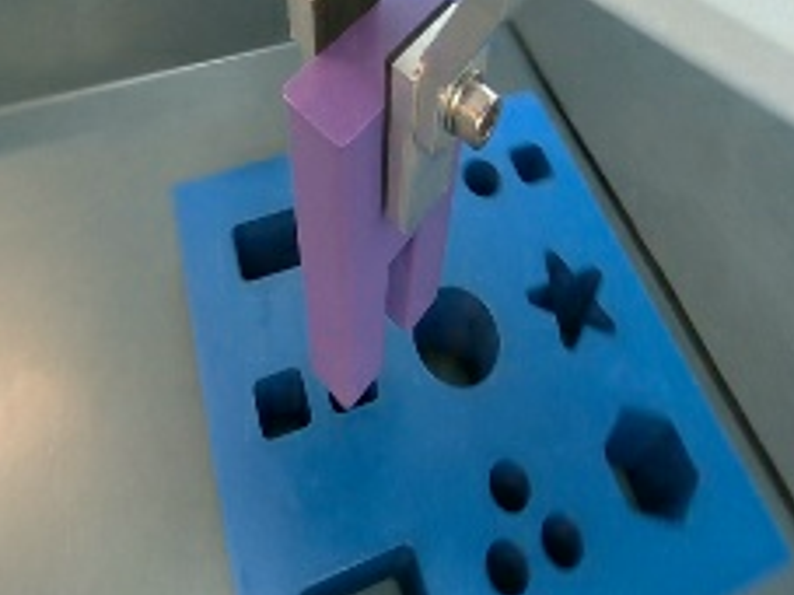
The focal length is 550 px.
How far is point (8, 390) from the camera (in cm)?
29.7
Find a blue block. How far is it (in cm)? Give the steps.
Position in the image: (543, 484)
Endpoints: (218, 485), (685, 364)
Apparent size = sqrt((685 - 218)^2 + (485 - 364)^2) = 482 px
True size: about 23.1 cm
Distance from the camera = focal length * true size / apparent size = 550 * 23.1 / 482 = 26.4 cm
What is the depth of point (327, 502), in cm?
23.3
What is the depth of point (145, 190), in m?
0.362
